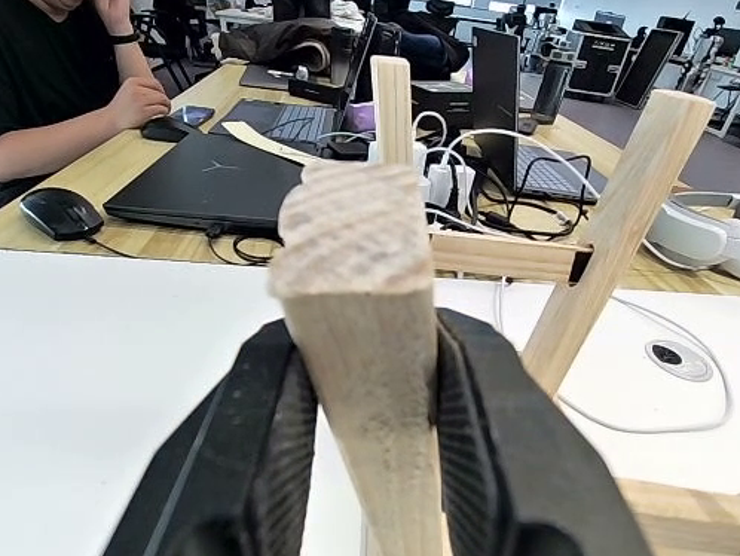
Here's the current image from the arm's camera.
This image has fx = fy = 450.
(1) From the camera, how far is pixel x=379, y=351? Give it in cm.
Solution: 7.3 centimetres
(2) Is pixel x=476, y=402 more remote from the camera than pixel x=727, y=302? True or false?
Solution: False
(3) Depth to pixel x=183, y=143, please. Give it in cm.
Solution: 77.0 centimetres
